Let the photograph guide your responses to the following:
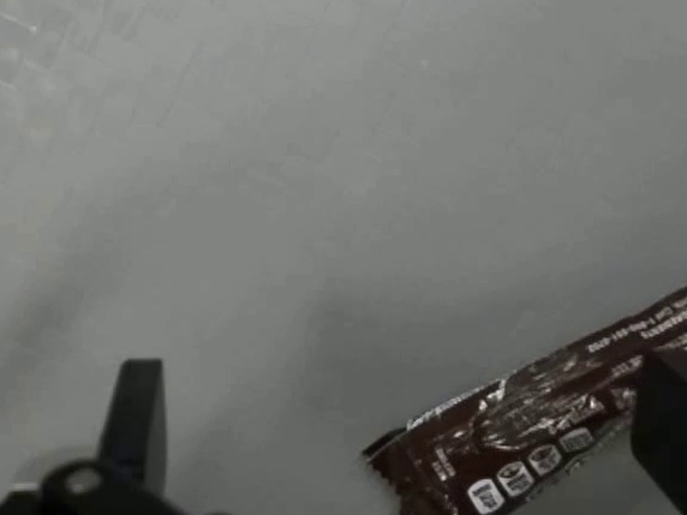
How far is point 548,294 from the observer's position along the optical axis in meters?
0.237

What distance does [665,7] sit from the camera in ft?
0.725

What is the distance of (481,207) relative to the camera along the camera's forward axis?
231 millimetres

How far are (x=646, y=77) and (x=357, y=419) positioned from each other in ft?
0.374

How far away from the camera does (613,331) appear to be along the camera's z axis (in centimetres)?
22.2

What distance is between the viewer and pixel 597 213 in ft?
0.761

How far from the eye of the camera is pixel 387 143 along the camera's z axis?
227 millimetres

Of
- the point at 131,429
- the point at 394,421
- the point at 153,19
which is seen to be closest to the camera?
the point at 131,429

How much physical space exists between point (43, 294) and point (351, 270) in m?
0.085

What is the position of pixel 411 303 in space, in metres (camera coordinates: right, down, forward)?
(0.017, 0.012, 0.237)

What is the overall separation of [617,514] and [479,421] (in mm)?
58

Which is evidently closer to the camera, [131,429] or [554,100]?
[131,429]

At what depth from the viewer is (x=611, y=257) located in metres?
0.235

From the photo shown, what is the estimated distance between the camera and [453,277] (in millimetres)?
235

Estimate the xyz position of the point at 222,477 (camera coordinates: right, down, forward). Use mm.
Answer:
(-35, 63, 248)

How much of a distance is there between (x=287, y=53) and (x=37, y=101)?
66mm

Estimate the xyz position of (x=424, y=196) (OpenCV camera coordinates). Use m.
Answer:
(0.020, -0.016, 0.231)

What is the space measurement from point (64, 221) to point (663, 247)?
0.156 metres

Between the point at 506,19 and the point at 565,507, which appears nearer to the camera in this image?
the point at 506,19

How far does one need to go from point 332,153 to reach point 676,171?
0.085 meters

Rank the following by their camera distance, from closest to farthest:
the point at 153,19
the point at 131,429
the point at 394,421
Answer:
the point at 131,429, the point at 153,19, the point at 394,421

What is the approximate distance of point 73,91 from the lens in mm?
223

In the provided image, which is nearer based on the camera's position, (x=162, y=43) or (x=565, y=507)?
(x=162, y=43)
